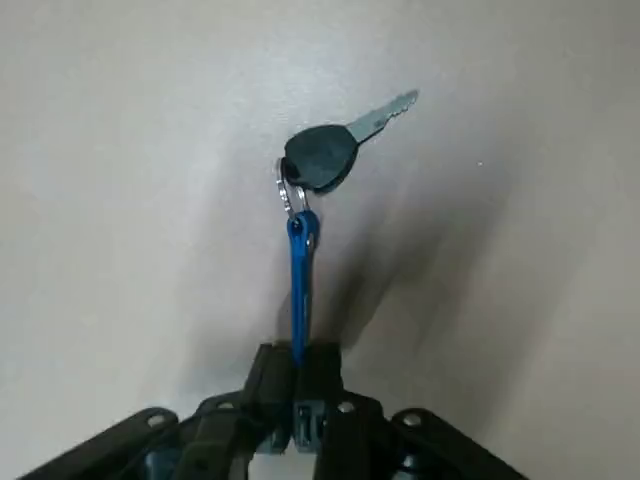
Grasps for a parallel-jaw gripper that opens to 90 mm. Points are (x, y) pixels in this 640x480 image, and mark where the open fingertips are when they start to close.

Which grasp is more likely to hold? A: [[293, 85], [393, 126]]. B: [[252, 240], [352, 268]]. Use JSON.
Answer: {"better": "B", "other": "slips"}

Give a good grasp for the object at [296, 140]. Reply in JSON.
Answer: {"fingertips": [[247, 202], [346, 233]]}

